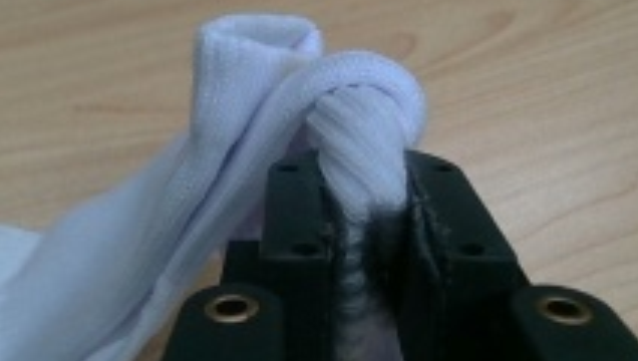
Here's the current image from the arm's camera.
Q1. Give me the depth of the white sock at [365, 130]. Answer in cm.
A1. The depth is 10.7 cm.

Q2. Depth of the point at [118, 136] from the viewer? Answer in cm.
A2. About 23.5 cm from the camera.

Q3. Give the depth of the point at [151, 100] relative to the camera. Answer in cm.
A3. Its depth is about 24.6 cm.

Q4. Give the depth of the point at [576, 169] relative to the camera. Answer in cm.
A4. Approximately 25.1 cm.

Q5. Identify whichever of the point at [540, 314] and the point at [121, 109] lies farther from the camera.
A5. The point at [121, 109] is more distant.

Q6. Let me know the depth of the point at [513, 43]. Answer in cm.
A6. Close to 28.5 cm.

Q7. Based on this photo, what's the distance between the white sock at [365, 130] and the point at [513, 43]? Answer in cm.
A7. Estimated: 20.0 cm.

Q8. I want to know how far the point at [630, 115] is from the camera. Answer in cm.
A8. Maybe 26.9 cm.

